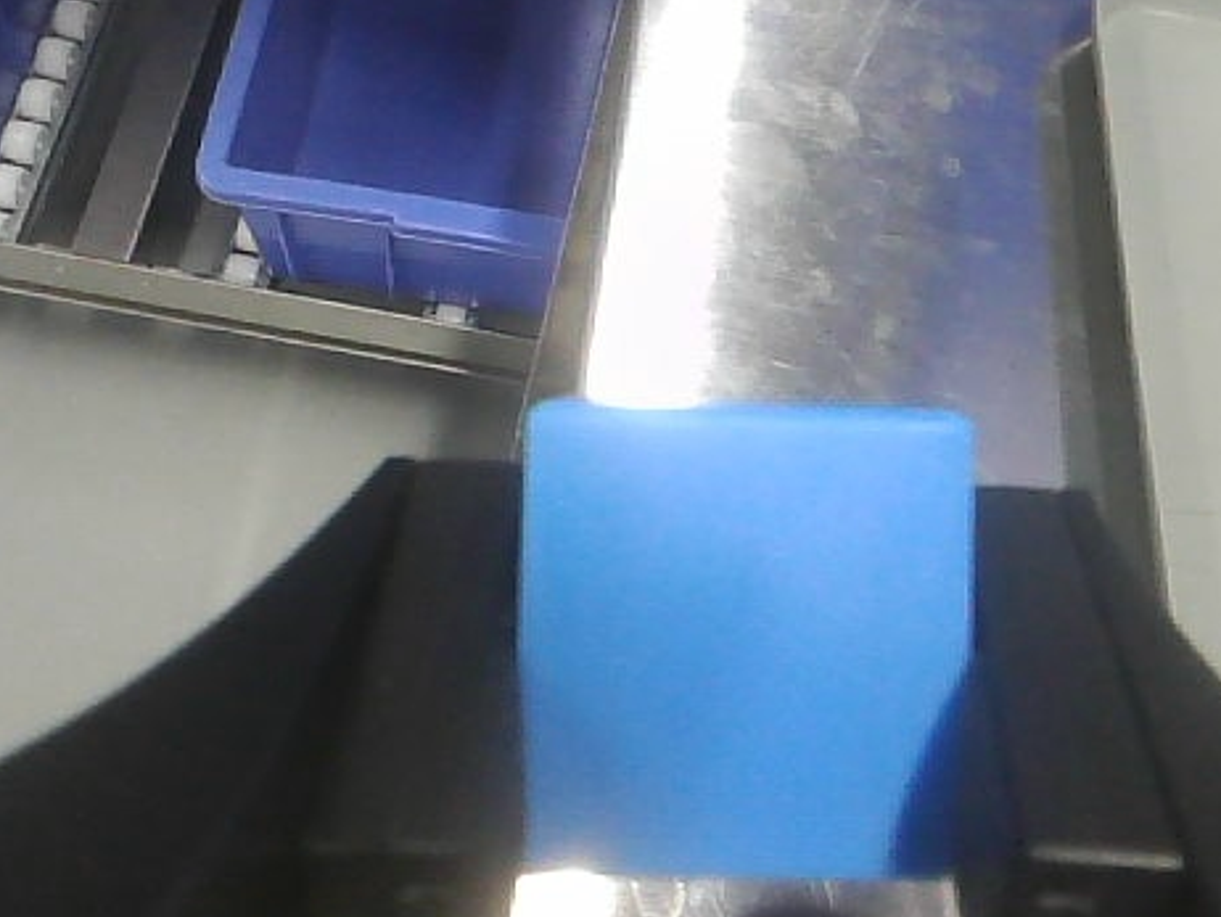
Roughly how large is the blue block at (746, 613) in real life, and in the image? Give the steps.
Physical size ≈ 3.4 cm
Edges: (741, 876), (750, 409)
Size in pixels = √((750 - 741)² + (876 - 409)²) = 467 px
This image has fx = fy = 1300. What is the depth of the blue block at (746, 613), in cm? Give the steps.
Depth = focal length · physical size / size in pixels = 1300 · 3.4 / 467 = 9.5 cm
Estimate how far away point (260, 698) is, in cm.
7.9
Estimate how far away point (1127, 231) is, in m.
0.341
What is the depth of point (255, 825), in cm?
6.8
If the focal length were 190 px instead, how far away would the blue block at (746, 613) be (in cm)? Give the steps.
Depth = focal length · physical size / size in pixels = 190 · 3.4 / 467 = 1.4 cm
